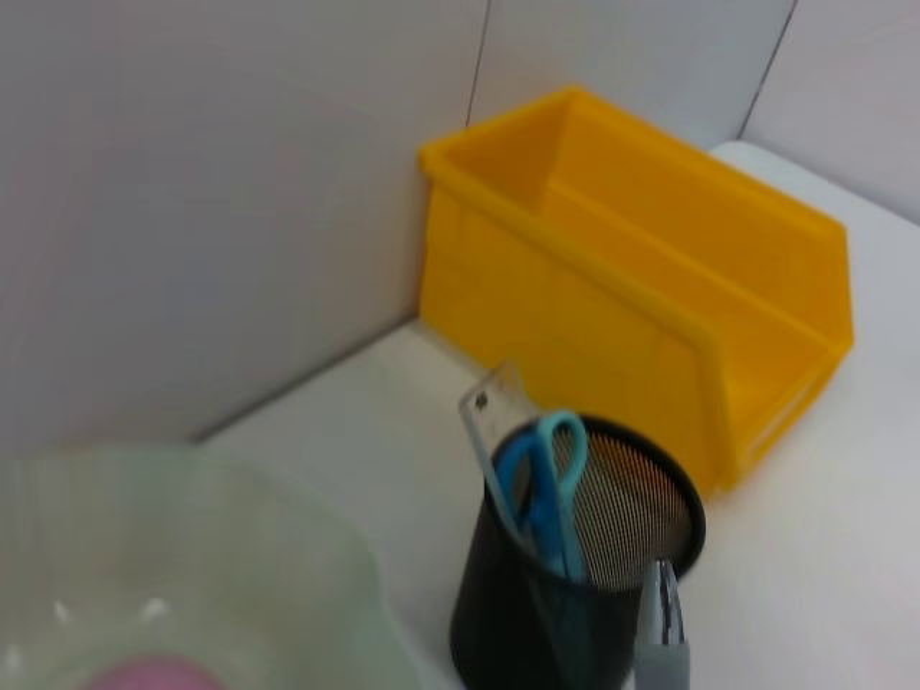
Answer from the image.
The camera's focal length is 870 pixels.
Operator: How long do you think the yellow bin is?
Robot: 0.25 meters
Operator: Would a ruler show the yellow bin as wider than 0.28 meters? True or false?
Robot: false
